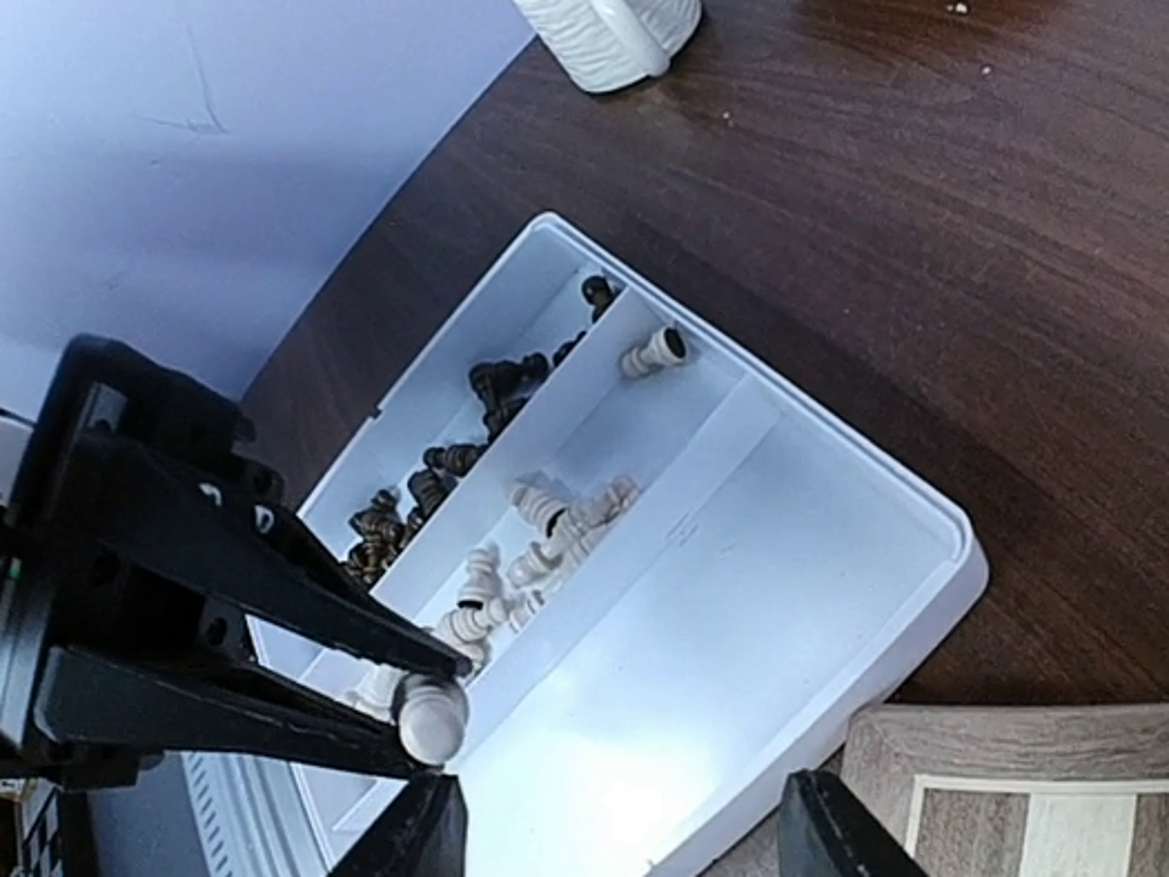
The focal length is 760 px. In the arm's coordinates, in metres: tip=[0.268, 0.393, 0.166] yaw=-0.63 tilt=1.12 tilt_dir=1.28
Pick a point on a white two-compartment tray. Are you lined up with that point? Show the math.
White two-compartment tray: pixel (780, 577)
Spot straight below the gripper: (904, 818)
Offset right in the picture ≈ -0.031 m
Offset up in the picture ≈ 0.088 m
Picture right, in the arm's axes = (cos(yaw), sin(yaw)) = (cos(-0.63), sin(-0.63)) = (0.808, -0.589)
Picture up, in the arm's axes = (-sin(yaw), cos(yaw)) = (0.589, 0.808)
Move = offset right · picture right + offset up · picture up = -0.031 · (0.808, -0.589) + 0.088 · (0.589, 0.808) = (0.027, 0.089) m
Target = tip + move = (0.268, 0.393) + (0.027, 0.089) = (0.295, 0.482) m
Distance to move = √(0.027² + 0.089²) = 0.093 m
Lined up (within 0.02 m)? 0.093 ≥ 0.02, so no
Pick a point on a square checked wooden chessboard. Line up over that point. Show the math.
Square checked wooden chessboard: pixel (1165, 862)
Spot straight below the gripper: (904, 818)
Offset right in the picture ≈ 0.075 m
Offset up in the picture ≈ -0.028 m
Picture right, in the arm's axes = (cos(yaw), sin(yaw)) = (cos(-0.63), sin(-0.63)) = (0.808, -0.589)
Picture up, in the arm's axes = (-sin(yaw), cos(yaw)) = (0.589, 0.808)
Move = offset right · picture right + offset up · picture up = 0.075 · (0.808, -0.589) + (-0.028) · (0.589, 0.808) = (0.044, -0.067) m
Target = tip + move = (0.268, 0.393) + (0.044, -0.067) = (0.312, 0.326) m
Distance to move = √(0.044² + (-0.067)²) = 0.080 m
Lined up before the move (within 0.02 m)? 0.080 ≥ 0.02, so no
